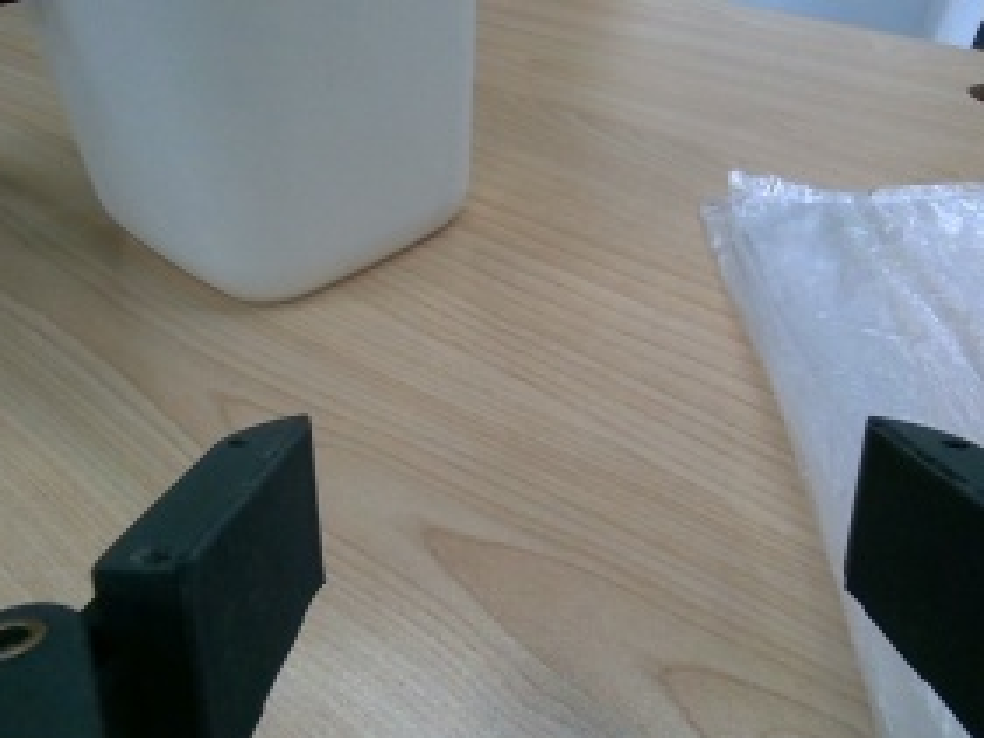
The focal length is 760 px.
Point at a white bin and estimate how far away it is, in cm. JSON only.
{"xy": [274, 113], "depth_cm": 18.5}
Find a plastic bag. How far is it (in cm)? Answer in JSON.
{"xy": [929, 313], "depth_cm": 23.0}
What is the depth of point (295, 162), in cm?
19.6
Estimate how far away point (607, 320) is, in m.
0.227
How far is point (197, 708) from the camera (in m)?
0.067
